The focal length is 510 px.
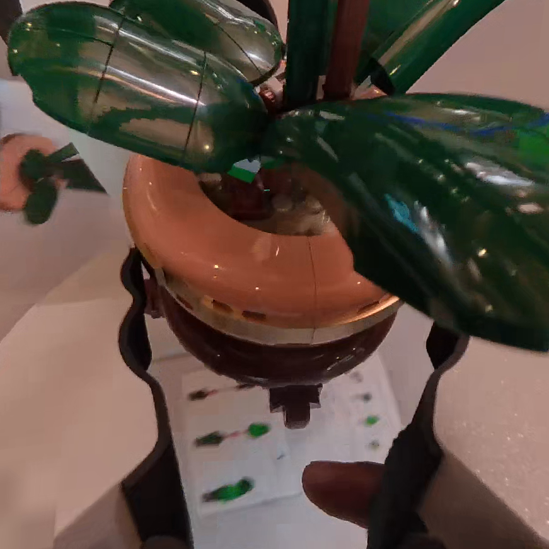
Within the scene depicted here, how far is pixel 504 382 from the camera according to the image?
8.0cm

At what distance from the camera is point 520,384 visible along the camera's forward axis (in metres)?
0.080

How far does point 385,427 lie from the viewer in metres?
0.210

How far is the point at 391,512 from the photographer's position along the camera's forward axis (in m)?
0.126

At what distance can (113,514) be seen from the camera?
0.066 m

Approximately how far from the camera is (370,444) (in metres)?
0.206

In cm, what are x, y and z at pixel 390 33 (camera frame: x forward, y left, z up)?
(10.9, -2.6, 5.2)

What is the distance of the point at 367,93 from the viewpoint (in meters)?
0.113

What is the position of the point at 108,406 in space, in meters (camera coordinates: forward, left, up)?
(0.079, 0.025, -0.020)

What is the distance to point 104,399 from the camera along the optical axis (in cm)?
8.0

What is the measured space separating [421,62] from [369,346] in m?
0.072

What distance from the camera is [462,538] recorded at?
0.219 ft

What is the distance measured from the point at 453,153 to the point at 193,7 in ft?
0.295

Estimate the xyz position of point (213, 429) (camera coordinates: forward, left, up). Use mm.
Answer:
(210, 24, -64)
